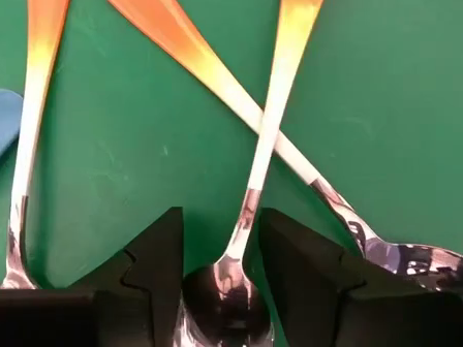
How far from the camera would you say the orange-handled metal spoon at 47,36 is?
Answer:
About 119 mm
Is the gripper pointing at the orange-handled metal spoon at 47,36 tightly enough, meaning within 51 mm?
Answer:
Nope
